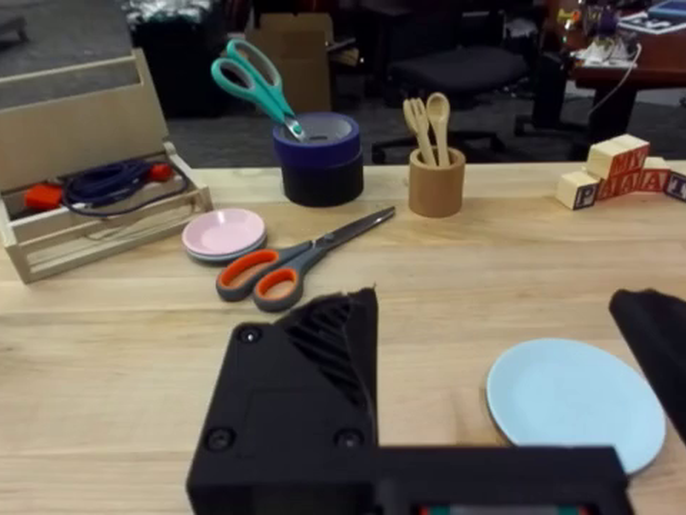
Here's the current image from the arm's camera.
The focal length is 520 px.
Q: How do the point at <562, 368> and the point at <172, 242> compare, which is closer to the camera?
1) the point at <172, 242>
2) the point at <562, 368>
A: 2)
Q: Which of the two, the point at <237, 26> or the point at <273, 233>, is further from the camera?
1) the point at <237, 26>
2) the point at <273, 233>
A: 1)
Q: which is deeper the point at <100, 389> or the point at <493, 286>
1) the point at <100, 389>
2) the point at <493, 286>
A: 2)
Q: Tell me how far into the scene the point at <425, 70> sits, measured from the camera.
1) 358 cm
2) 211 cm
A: 2)
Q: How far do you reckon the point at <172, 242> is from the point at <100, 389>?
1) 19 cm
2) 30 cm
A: 1)
